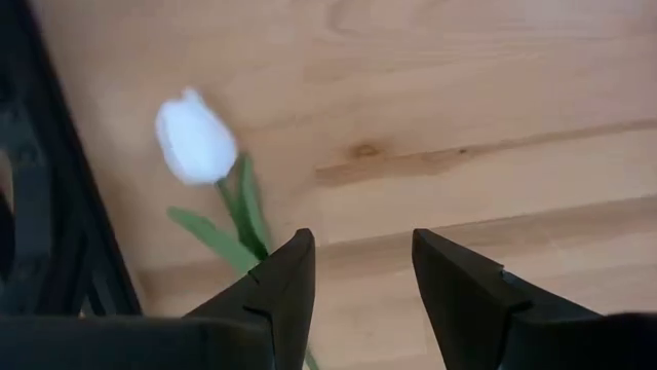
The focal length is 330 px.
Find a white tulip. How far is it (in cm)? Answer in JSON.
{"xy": [195, 137], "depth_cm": 16.8}
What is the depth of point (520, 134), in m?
0.185
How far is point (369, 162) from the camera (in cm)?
19.0
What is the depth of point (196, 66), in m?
0.175
